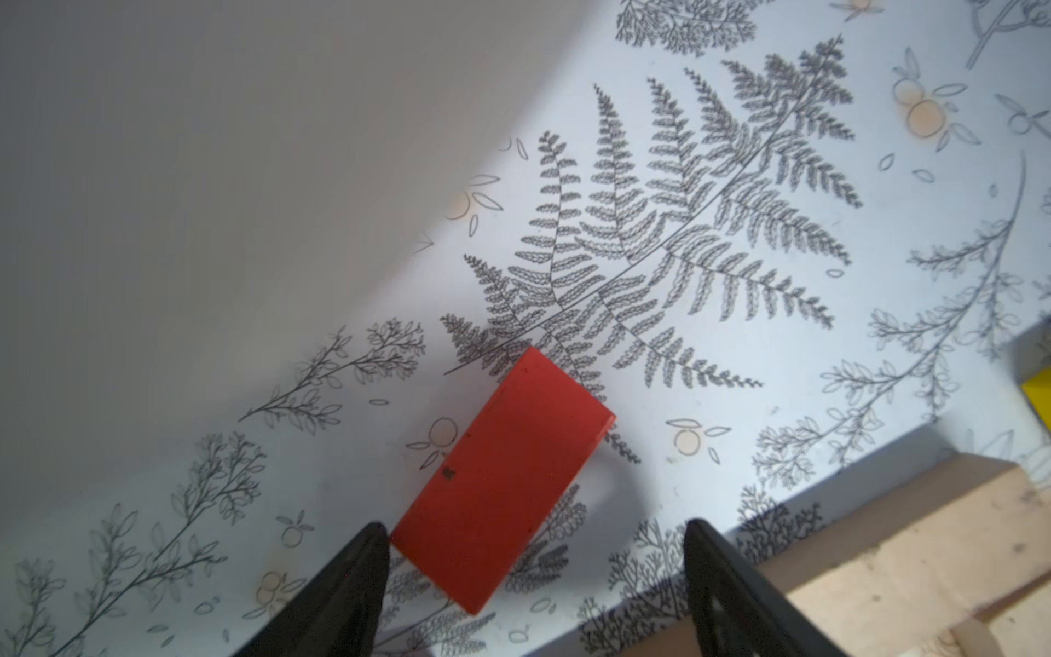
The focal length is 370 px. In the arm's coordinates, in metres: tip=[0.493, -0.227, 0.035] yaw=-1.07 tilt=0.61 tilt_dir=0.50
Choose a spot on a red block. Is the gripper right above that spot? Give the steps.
Red block: pixel (501, 484)
Where the gripper would land: (531, 534)
Gap right in the picture ≈ -0.008 m
Gap up in the picture ≈ 0.012 m
Picture right, in the arm's axes = (cos(yaw), sin(yaw)) = (cos(-1.07), sin(-1.07)) = (0.480, -0.877)
Picture up, in the arm's axes = (-sin(yaw), cos(yaw)) = (0.877, 0.480)
Move = gap right * picture right + gap up * picture up = -0.008 * (0.480, -0.877) + 0.012 * (0.877, 0.480) = (0.007, 0.013) m
Target = tip + move = (0.493, -0.227) + (0.007, 0.013) = (0.500, -0.214) m
Length of the move = sqrt(0.007^2 + 0.013^2) = 0.015 m
Lined up (within 0.02 m)? 0.015 < 0.02, so yes
